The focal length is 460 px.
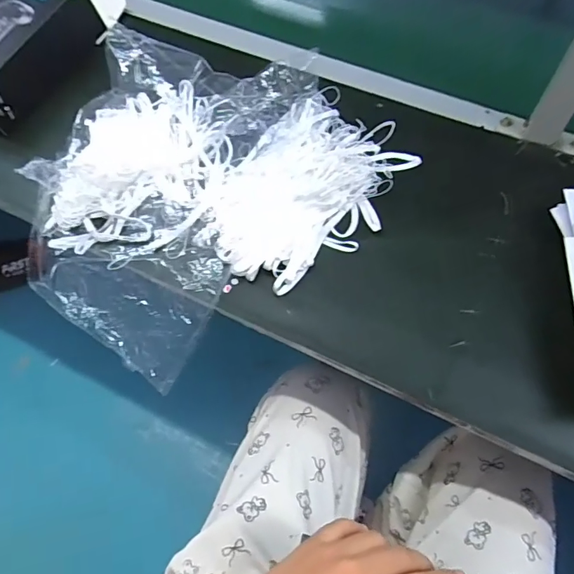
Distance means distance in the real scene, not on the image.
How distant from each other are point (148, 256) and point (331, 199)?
7.08 inches

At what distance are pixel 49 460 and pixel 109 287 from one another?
1.08m

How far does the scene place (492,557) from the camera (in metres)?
0.43

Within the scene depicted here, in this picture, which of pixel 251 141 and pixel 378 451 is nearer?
pixel 251 141

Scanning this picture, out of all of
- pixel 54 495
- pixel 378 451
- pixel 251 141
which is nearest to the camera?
pixel 251 141

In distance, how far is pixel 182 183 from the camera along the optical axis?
45.6 centimetres

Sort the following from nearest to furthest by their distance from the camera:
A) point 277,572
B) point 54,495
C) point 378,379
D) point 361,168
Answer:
point 277,572 → point 378,379 → point 361,168 → point 54,495

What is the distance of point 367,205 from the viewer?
446 millimetres

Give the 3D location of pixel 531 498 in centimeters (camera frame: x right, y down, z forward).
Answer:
(24.6, 21.3, 45.7)

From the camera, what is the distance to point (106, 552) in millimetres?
1241

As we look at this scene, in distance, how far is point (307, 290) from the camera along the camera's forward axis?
41.3 centimetres

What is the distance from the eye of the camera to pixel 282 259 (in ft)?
1.34

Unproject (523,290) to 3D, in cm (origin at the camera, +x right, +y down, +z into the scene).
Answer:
(20.2, 0.3, 38.9)

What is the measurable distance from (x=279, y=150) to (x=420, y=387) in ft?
0.87

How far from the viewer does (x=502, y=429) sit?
366 mm

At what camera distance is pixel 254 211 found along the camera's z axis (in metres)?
0.44

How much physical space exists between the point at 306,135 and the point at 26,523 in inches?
51.61

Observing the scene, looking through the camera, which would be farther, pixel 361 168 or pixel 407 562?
pixel 361 168

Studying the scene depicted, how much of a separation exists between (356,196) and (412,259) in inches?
3.35

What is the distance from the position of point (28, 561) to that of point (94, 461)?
0.28 metres

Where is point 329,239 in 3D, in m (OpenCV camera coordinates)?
(0.040, -0.045, 0.430)

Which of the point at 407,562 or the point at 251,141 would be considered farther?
the point at 251,141

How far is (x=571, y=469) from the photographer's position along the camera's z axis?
0.35 meters
